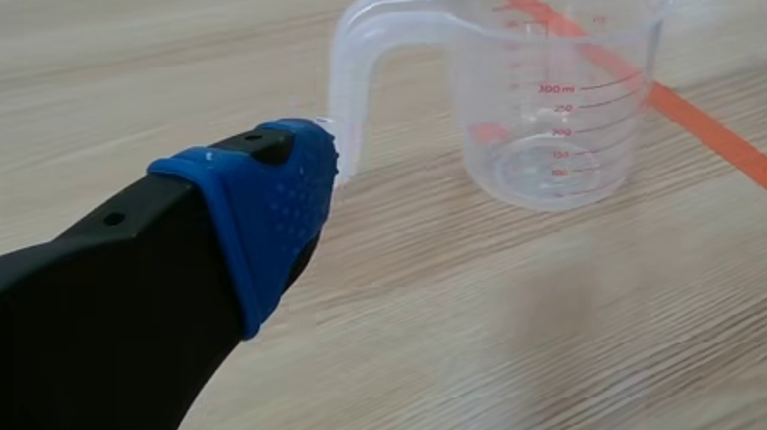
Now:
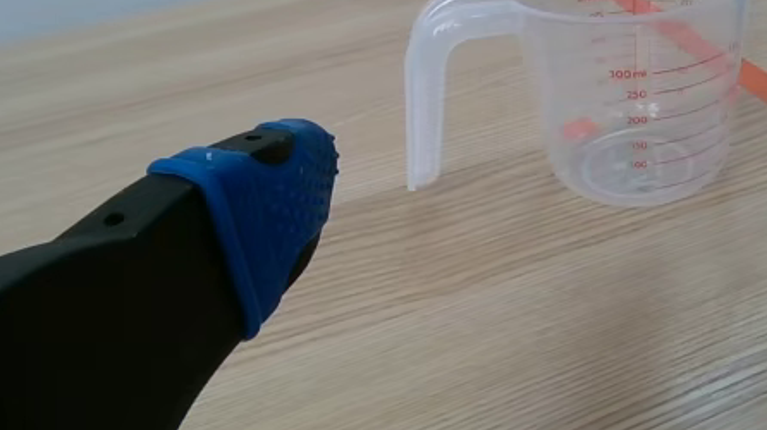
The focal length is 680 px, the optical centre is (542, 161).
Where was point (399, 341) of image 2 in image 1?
[327, 347]
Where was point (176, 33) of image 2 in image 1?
[21, 6]
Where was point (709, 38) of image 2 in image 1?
[627, 58]
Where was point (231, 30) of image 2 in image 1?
[91, 6]
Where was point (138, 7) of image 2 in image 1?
out of view
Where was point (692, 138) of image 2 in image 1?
[606, 148]
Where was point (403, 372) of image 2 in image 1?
[335, 378]
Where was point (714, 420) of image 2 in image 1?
[637, 410]
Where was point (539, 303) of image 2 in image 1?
[465, 306]
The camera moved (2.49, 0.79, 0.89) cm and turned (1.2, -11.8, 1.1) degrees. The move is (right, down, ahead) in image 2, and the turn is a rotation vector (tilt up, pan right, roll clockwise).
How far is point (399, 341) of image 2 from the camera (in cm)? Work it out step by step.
In image 1: (327, 347)
Lens distortion: small
Corrected for the turn = (327, 347) rotated by (-1.2, 11.8, -1.1) degrees = (476, 357)
Shift in x = 476 - 399 = 77 px
Pixels from centre = 476 - 542 = -66 px
Depth = (focal length × move right - pixels from centre × move ahead) / shift = (680 × 2.49 - (-66) × 0.89) / 77 = (1693.2 - (-58.74)) / 77 = 1751.94 / 77 = 22.8 cm
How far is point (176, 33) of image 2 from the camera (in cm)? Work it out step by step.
In image 1: (21, 6)
Lens distortion: too large to triangulate
Estimated depth ≈ 53.1 cm
